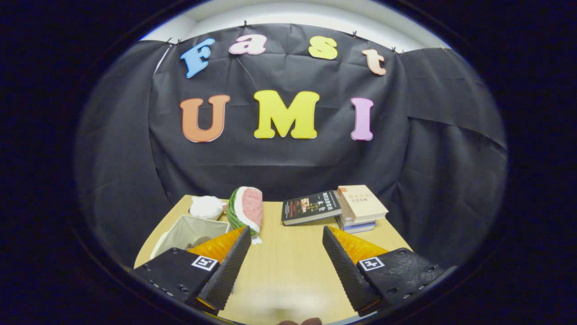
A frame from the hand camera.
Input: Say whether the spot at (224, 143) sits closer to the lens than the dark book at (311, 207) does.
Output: No.
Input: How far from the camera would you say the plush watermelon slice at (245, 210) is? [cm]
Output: Estimated at 52.0 centimetres.
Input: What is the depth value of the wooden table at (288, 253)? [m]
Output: It's about 0.430 metres away.
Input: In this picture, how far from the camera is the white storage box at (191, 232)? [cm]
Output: I'd estimate 39.8 centimetres.
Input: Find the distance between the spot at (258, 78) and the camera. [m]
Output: About 0.681 metres.
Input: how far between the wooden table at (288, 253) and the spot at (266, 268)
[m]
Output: Best guess: 0.112 metres.
